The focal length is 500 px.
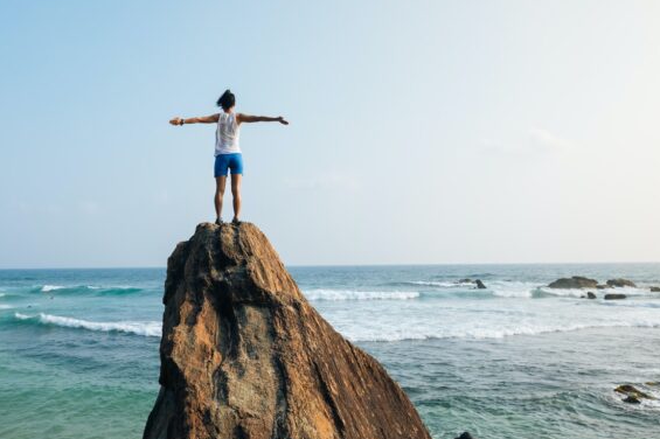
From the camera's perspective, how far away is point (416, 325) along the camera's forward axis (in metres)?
30.7

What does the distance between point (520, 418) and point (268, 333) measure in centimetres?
1157

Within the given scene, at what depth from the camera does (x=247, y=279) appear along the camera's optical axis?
516cm

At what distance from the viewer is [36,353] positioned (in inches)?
779

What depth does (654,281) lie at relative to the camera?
271ft

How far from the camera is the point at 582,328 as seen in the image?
104ft

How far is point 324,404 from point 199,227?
8.73ft

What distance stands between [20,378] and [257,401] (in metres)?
15.7

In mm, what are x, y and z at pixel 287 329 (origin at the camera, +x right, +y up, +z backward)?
(-448, -1120, -4852)

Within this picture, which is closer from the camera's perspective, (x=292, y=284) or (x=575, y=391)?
(x=292, y=284)

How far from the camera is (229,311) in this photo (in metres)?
5.02

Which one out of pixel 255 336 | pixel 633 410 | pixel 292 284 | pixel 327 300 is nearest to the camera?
pixel 255 336

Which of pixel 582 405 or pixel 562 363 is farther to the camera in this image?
pixel 562 363

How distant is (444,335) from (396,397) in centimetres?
2266

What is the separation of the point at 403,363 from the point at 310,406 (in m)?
16.6

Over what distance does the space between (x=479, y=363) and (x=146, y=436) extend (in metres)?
17.8

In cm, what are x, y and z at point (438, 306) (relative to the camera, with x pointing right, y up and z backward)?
(844, -748, -4271)

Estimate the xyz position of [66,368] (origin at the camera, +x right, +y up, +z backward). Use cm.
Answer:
(-1011, -576, -1716)

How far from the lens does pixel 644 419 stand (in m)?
14.4

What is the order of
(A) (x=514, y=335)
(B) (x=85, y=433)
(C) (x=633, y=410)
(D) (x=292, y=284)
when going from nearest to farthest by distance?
(D) (x=292, y=284) → (B) (x=85, y=433) → (C) (x=633, y=410) → (A) (x=514, y=335)

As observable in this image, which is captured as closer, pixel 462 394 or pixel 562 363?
pixel 462 394

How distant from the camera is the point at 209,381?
420 centimetres

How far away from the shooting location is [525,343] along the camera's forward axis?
84.1 feet
